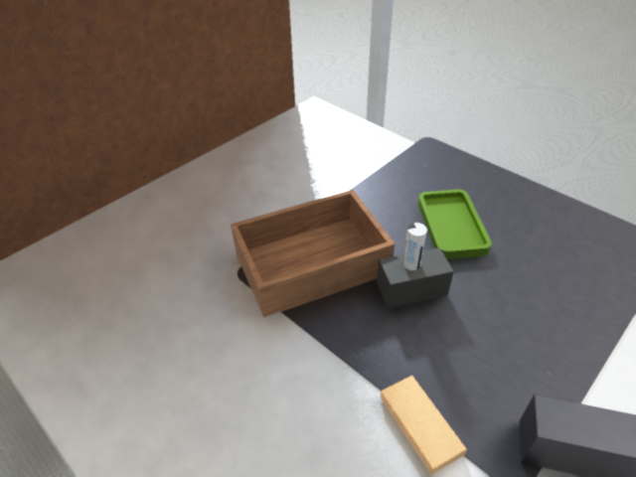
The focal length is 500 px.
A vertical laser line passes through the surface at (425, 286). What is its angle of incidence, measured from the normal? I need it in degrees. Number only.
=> 90
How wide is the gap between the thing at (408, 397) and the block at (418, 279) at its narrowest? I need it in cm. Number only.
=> 10.1
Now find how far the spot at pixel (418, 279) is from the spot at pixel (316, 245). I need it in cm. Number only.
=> 15.7
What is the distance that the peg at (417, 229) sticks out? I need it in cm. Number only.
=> 5.7
